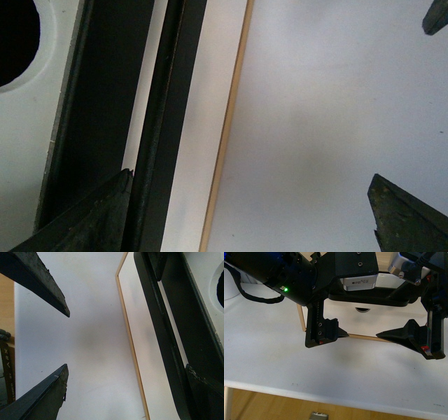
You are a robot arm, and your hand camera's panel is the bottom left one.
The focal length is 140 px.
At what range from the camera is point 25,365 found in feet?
0.708

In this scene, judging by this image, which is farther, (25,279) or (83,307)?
(83,307)

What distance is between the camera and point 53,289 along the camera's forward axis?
0.091 m

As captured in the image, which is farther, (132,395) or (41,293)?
(132,395)

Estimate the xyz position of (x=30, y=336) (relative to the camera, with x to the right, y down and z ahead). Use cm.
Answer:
(-13.5, -0.2, 23.0)

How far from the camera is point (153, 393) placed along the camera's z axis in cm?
21.0

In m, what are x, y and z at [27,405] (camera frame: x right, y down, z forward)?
(-0.038, 0.031, 0.063)

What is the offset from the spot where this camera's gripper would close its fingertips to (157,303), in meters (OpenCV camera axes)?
(0.026, -0.048, 0.002)

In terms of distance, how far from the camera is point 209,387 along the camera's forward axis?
2.98 inches

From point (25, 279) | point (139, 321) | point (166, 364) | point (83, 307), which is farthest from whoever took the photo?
point (83, 307)

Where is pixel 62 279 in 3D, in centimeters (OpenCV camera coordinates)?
(-9.8, -11.5, 27.4)

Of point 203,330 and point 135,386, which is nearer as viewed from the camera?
point 203,330

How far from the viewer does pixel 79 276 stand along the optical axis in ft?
0.937

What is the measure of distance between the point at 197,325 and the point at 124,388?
7.00 inches

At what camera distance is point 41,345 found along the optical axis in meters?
0.230

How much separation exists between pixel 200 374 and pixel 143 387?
16.4 centimetres

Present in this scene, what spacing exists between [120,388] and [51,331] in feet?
0.510

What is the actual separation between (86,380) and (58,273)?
0.701 feet

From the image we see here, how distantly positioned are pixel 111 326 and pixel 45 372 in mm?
140

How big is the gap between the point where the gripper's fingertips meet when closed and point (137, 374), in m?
0.161

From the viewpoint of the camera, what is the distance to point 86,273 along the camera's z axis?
292 millimetres

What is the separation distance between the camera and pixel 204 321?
9.4 centimetres

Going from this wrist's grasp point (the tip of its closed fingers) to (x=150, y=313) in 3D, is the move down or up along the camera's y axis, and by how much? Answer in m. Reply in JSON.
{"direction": "up", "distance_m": 0.042}

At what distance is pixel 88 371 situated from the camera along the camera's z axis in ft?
0.778

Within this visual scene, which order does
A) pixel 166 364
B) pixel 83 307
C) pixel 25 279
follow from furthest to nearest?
pixel 83 307, pixel 166 364, pixel 25 279

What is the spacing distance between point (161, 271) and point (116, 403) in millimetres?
206

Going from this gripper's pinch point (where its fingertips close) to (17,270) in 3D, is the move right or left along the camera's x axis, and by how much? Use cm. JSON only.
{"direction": "left", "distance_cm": 5.8}
